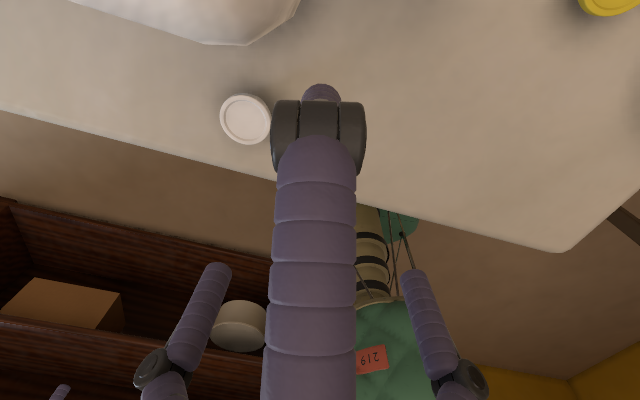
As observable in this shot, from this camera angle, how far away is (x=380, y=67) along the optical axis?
1.094ft

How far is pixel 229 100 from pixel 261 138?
5.5 cm

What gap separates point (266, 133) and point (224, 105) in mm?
55

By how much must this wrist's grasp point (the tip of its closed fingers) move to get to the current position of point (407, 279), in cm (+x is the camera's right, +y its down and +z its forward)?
(4.5, 2.6, 0.8)

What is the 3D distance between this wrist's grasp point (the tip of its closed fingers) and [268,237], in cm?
144.3

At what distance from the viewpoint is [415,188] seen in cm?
43.0

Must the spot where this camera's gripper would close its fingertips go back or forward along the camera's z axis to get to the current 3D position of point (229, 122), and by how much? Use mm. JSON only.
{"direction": "forward", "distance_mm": 205}

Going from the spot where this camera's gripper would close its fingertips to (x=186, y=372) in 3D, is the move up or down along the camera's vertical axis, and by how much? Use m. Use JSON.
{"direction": "down", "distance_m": 0.053}

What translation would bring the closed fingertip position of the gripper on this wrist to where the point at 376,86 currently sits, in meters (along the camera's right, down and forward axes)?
(0.070, -0.152, 0.214)

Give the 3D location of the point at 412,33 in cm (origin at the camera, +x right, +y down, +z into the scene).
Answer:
(10.2, -18.3, 31.3)

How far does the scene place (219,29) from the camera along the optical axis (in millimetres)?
173

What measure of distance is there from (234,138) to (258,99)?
2.26 inches

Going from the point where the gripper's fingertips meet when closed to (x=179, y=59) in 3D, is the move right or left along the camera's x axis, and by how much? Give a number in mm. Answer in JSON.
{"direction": "left", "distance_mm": 164}

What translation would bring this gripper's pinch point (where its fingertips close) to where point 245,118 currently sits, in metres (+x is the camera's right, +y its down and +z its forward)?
(-0.086, -0.110, 0.202)

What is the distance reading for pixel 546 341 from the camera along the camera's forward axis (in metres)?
2.067

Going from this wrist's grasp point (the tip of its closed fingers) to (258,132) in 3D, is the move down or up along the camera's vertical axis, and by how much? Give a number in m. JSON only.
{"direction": "up", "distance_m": 0.095}

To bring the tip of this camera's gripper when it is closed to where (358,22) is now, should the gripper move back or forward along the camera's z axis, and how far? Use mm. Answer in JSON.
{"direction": "forward", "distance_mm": 176}

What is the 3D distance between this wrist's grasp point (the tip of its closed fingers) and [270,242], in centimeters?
146.7

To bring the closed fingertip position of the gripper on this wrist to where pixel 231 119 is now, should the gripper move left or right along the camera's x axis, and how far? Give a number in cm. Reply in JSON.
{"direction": "left", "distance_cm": 10.3}

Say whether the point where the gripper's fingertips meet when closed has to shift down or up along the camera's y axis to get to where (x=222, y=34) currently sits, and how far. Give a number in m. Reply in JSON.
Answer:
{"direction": "up", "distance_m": 0.117}
